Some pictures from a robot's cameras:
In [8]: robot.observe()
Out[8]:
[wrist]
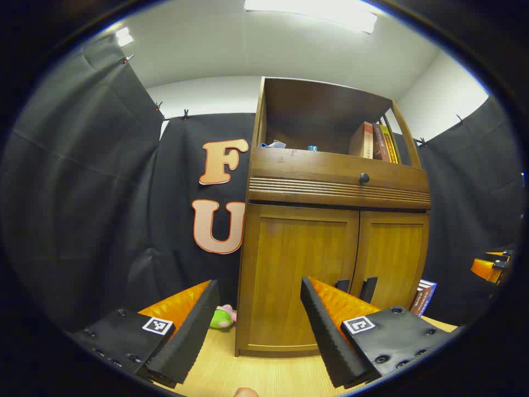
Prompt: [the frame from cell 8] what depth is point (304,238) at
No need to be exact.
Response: 400 millimeters.

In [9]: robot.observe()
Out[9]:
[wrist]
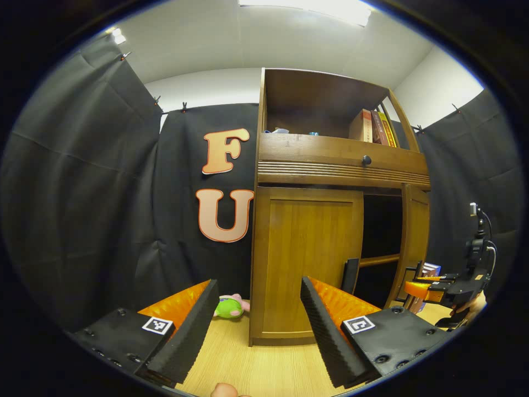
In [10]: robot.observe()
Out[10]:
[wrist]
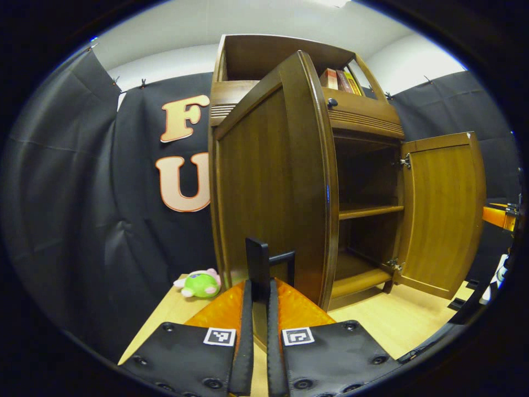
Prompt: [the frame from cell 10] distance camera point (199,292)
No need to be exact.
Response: Close to 566 millimeters.

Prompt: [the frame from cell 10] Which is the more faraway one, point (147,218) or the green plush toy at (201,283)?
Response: Point (147,218) is further away.

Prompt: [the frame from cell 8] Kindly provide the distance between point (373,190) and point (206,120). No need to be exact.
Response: It comes to 1236 millimeters.

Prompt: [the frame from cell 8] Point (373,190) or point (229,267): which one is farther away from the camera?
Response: Point (229,267) sits farther back.

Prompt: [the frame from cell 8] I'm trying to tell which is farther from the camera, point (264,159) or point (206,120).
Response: Point (206,120) is further.

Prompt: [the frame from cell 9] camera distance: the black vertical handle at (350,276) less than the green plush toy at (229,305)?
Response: Yes.

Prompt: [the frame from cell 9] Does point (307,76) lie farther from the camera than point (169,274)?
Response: No.

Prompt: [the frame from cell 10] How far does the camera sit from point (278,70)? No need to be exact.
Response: Approximately 149 millimeters.

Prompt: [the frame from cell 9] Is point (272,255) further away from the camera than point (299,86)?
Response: No.

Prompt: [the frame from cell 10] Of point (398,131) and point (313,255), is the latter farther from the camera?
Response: No.

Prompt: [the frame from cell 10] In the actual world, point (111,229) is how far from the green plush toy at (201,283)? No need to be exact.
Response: I get 553 millimeters.

